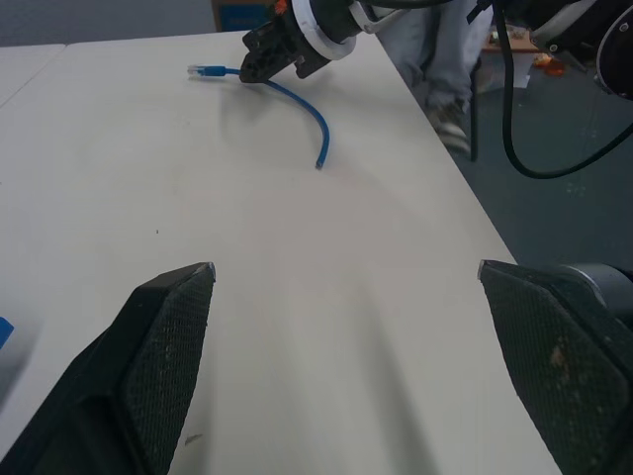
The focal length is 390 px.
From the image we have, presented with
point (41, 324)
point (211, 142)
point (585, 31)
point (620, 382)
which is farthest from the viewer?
point (211, 142)

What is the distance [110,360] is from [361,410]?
11.8 centimetres

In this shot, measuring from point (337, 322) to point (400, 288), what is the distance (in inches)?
1.50

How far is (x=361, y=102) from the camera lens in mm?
346

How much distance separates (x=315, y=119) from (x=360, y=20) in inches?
3.25

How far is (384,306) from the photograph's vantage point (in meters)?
0.192

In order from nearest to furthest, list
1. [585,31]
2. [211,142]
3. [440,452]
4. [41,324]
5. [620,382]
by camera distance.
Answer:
1. [620,382]
2. [440,452]
3. [41,324]
4. [585,31]
5. [211,142]

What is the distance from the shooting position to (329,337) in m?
0.179

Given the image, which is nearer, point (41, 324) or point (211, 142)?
point (41, 324)

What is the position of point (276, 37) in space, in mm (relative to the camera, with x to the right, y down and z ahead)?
(-32, -162, 309)

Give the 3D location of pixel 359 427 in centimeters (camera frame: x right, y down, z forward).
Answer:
(1.7, 7.3, 15.1)

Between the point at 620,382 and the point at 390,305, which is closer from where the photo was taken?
the point at 620,382

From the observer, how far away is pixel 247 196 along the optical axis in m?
0.255

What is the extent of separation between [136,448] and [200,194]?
0.698ft

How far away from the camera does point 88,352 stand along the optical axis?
0.063 m

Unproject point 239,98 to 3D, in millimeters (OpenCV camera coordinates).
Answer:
(-70, -129, 357)

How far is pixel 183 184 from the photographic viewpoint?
0.265m

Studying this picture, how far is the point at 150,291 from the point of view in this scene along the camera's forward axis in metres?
0.077

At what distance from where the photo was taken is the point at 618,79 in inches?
9.33

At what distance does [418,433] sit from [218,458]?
0.076m

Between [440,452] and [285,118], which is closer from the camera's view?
[440,452]

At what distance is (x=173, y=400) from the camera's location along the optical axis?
7.4 cm

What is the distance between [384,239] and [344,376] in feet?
0.287
